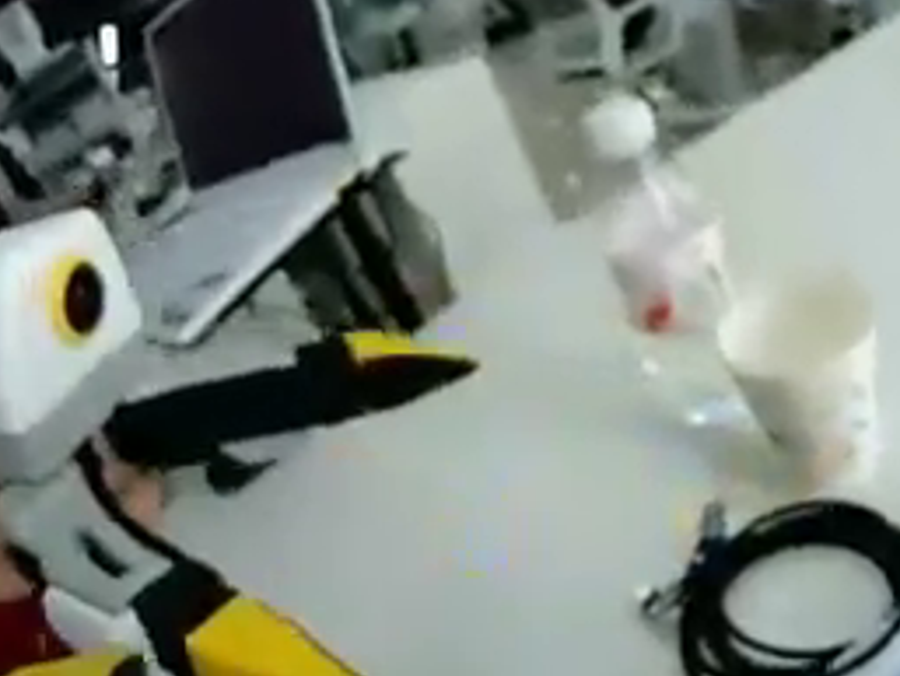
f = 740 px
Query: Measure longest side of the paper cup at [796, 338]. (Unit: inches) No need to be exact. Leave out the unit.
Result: 3
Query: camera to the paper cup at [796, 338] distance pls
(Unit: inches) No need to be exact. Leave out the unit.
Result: 13
